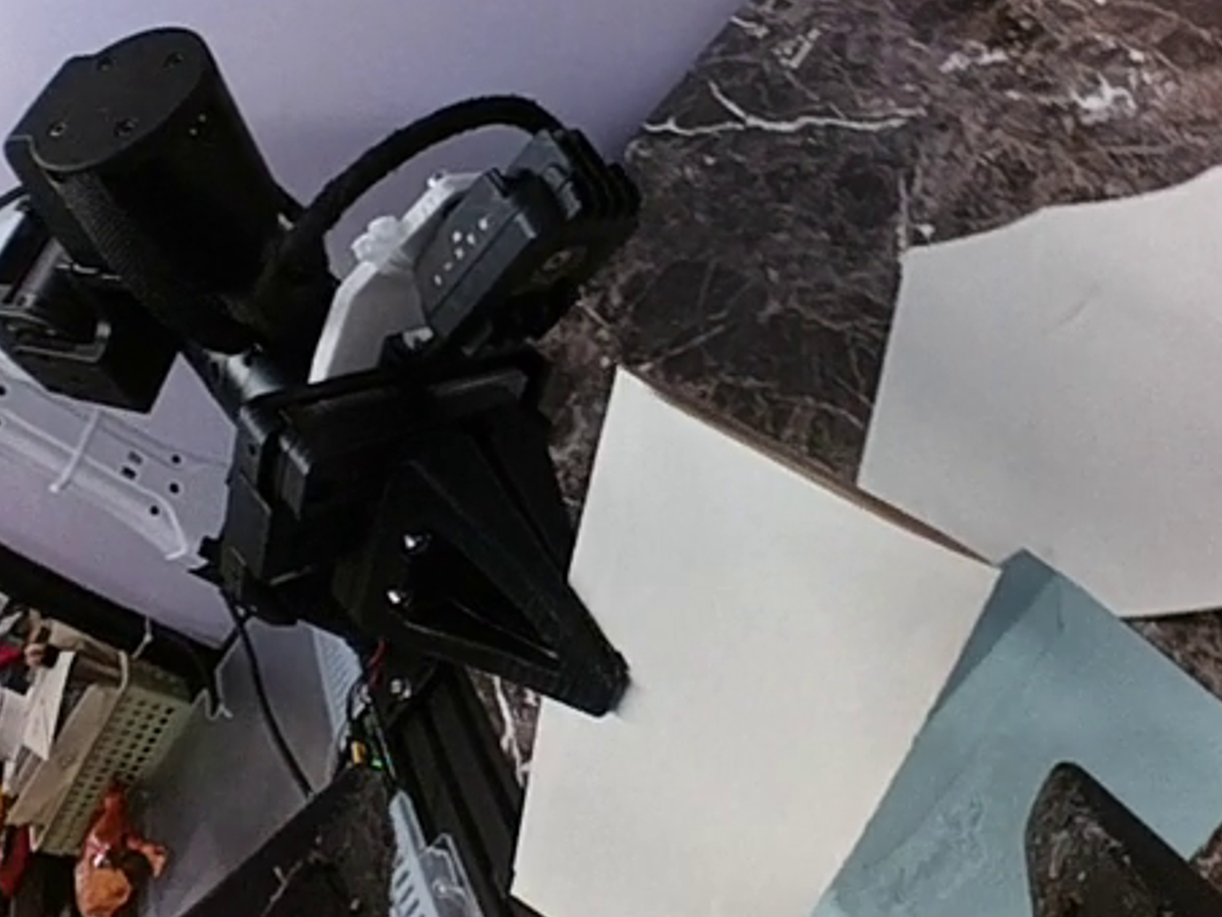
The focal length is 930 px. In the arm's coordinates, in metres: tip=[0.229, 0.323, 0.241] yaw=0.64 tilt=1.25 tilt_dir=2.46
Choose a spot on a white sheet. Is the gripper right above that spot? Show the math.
White sheet: at (1185, 390)
Spot straight below the gripper: (1159, 906)
Error right in the image ≈ 0.056 m
Error up in the image ≈ 0.179 m
Image right, in the arm's axes = (cos(yaw), sin(yaw)) = (cos(0.64), sin(0.64)) = (0.802, 0.597)
Image up, in the arm's axes = (-sin(yaw), cos(yaw)) = (-0.597, 0.802)
Move = error right × image right + error up × image up = 0.056 × (0.802, 0.597) + 0.179 × (-0.597, 0.802) = (-0.062, 0.177) m
Goal = tip + move = (0.229, 0.323) + (-0.062, 0.177) = (0.167, 0.500) m
Length of the move = √((-0.062)² + 0.177²) = 0.188 m
Lined up (within 0.02 m)? 0.188 ≥ 0.02, so no
